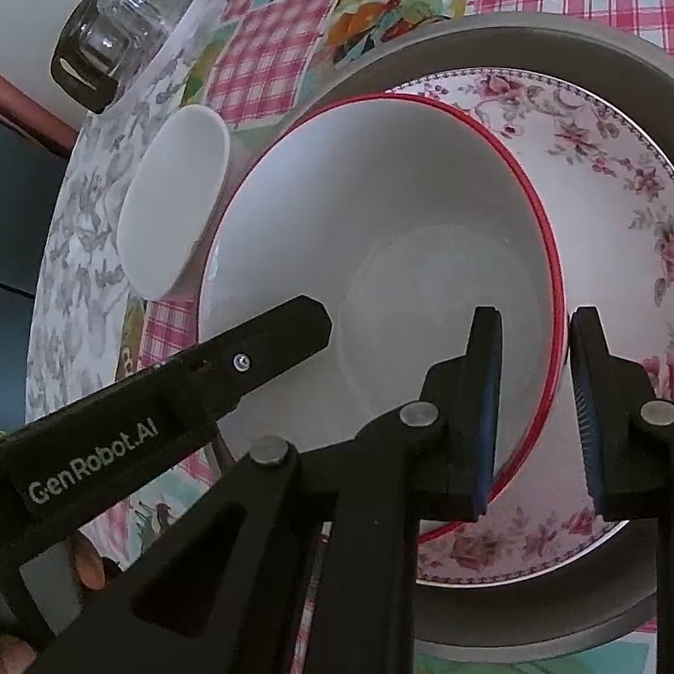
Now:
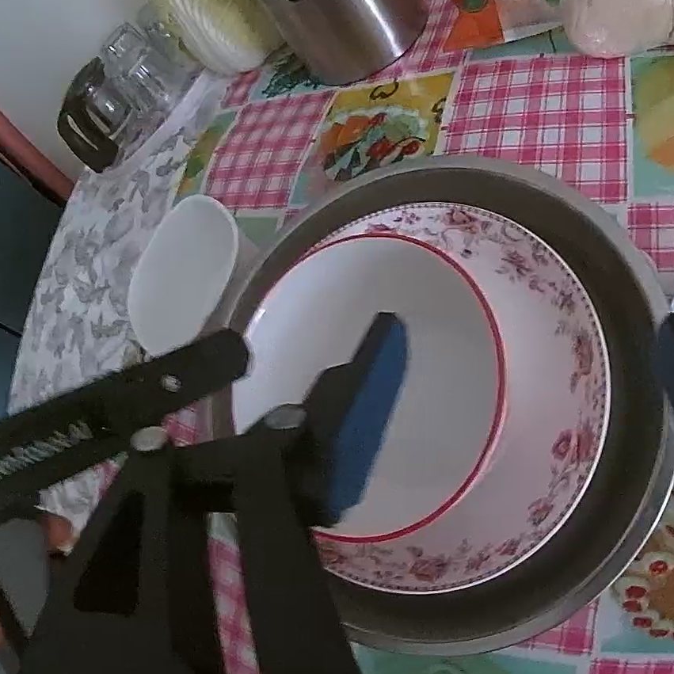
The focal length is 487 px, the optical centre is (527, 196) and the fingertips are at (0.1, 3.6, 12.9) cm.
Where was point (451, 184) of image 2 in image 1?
[485, 47]
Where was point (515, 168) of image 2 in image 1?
[566, 23]
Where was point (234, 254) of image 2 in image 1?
[226, 161]
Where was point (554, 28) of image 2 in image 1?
out of view
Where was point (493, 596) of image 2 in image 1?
[570, 585]
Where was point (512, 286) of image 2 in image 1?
[569, 170]
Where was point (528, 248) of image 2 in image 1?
[591, 116]
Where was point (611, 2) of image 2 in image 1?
out of view
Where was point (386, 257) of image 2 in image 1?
[398, 130]
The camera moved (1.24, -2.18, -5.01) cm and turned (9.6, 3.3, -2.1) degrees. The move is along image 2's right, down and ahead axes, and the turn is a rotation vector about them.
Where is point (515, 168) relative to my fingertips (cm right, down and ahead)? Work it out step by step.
Match in image 1: (566, 23)
Lens distortion: too large to triangulate
Depth by eye ≈ 23.6 cm
Right of the camera = (x - centre x) * depth / focal length = (515 - 527) * 23.6 / 487 = -0.6 cm
Down from the camera = (y - centre y) * depth / focal length = (168 - 196) * 23.6 / 487 = -1.4 cm
Offset = (right, down, depth) - fingertips = (-0.6, -1.4, 23.6) - (0.1, 3.6, 12.9) = (-0.7, -5.0, 10.7) cm
Between the fingers? no
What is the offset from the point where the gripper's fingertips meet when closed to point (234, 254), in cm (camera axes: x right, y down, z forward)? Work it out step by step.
Match in image 1: (226, 161)
Lens distortion: too large to triangulate
Depth by eye ≈ 24.7 cm
Right of the camera ≈ -17.2 cm
Down from the camera ≈ 3.4 cm
Offset = (right, down, depth) - fingertips = (-17.2, 3.4, 24.7) - (0.1, 3.6, 12.9) = (-17.3, -0.2, 11.8) cm
Between the fingers? no
